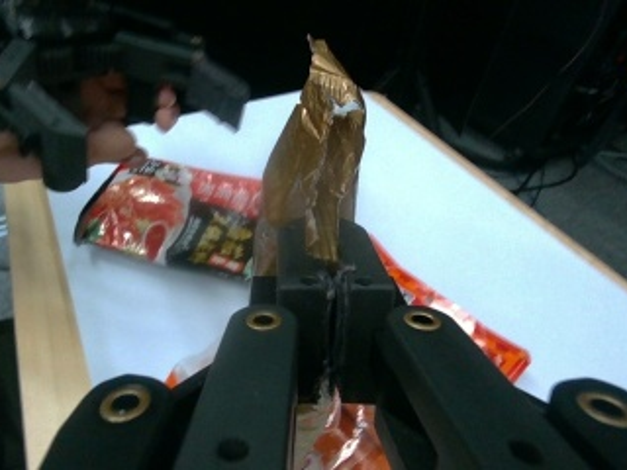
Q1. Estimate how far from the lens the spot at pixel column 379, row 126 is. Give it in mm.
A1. 639mm or so.

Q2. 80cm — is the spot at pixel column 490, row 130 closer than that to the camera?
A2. no

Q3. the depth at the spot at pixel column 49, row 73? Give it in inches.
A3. Around 7.3in.

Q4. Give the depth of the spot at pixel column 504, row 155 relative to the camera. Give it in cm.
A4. Its depth is about 170.2cm.

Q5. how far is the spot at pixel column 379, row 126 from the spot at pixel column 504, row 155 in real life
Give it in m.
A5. approx 1.245m

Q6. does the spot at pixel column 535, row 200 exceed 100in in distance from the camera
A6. no

